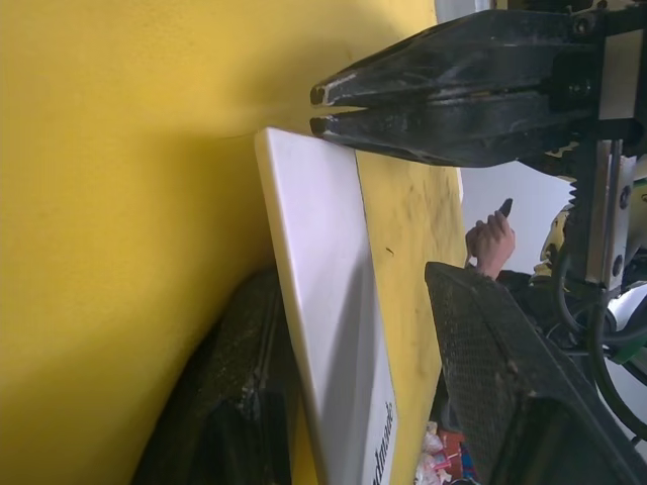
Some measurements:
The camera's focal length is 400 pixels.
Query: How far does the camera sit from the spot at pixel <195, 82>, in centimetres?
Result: about 7.4 cm
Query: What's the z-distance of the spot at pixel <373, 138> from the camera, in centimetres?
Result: about 7.5 cm
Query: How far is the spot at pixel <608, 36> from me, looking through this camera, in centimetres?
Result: about 9.1 cm
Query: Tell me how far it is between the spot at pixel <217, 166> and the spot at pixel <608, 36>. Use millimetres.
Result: about 94 mm
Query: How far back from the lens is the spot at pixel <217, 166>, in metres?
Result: about 0.076 m
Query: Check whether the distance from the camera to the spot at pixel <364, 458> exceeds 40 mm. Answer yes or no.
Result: yes
